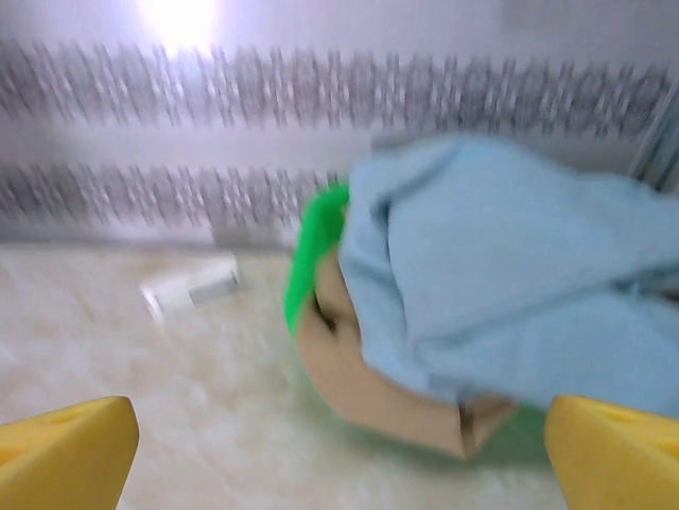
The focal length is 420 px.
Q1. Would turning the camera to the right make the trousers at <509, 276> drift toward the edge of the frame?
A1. No.

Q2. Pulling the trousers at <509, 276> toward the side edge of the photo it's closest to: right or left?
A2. Right.

